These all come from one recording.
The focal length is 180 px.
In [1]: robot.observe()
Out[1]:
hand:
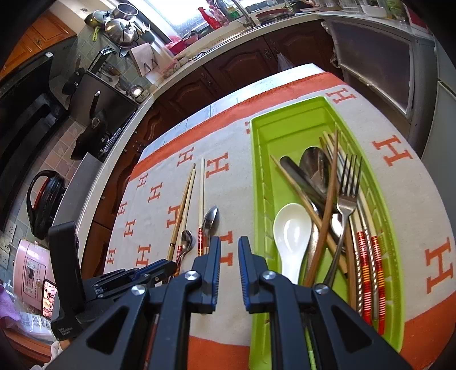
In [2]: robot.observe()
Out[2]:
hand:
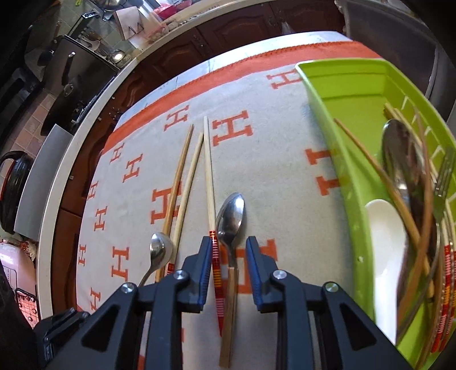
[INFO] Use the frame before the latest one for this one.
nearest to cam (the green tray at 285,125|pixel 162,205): The green tray at 285,125.
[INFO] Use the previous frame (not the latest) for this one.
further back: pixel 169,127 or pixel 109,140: Pixel 169,127.
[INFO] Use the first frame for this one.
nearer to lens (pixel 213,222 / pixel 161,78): Pixel 213,222.
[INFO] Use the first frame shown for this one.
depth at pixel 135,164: 67.3 centimetres.
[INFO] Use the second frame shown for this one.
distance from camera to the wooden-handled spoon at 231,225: 13.3 centimetres.
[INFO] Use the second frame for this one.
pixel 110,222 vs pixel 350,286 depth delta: 14.3 centimetres.
